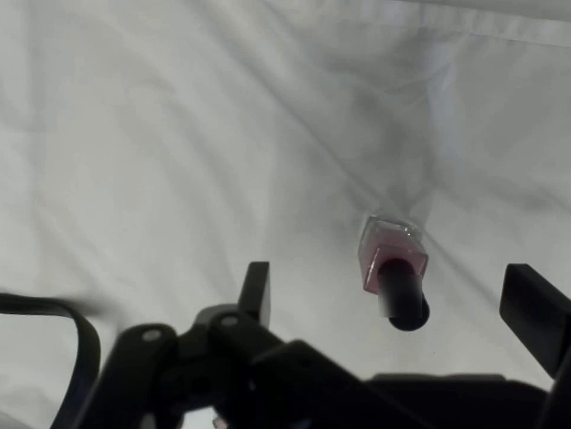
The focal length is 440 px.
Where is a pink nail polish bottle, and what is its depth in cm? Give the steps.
Pixel: (389, 242)
Edges: (359, 257), (423, 247)
Size in the image = sqrt((423 - 359)**2 + (257 - 247)**2) = 65 px
Real size ~ 3.3 cm
Depth = focal length * real size / size in the image = 440 * 3.3 / 65 = 22.3 cm
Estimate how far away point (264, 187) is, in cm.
24.7
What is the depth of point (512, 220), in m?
0.246
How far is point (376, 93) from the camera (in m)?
0.228
